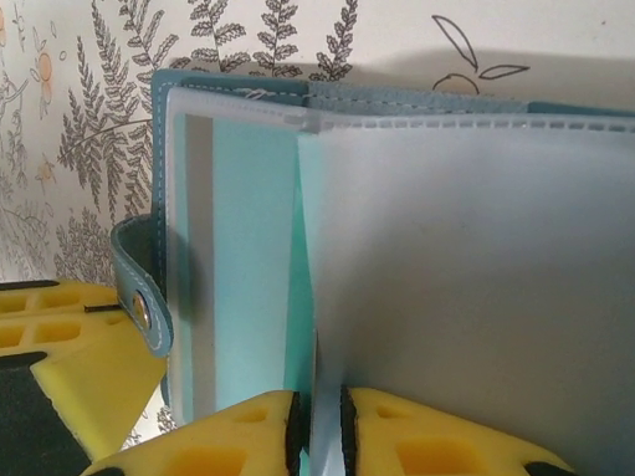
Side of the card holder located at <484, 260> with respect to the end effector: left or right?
Right for the card holder located at <484, 260>.
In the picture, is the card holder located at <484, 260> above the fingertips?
Yes.
